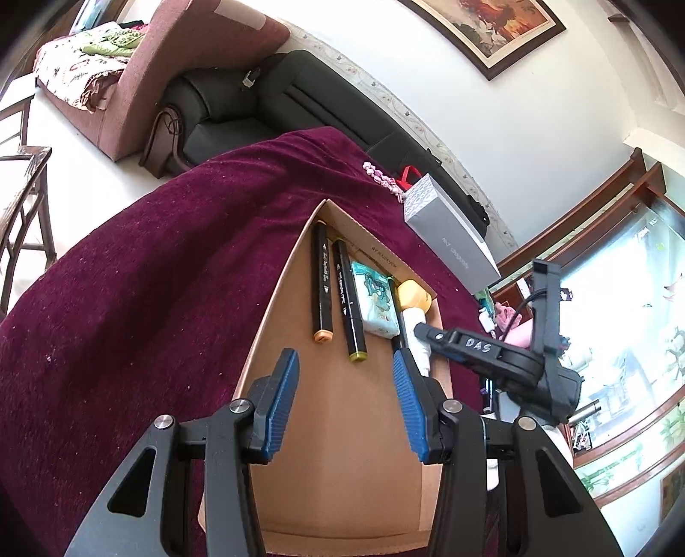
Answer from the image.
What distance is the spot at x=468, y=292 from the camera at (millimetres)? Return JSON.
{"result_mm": 627}
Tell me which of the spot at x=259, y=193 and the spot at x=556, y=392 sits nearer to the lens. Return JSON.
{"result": "spot at x=556, y=392"}
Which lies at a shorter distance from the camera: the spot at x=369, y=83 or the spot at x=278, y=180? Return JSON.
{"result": "spot at x=278, y=180"}
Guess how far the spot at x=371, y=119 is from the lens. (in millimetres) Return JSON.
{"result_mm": 1246}
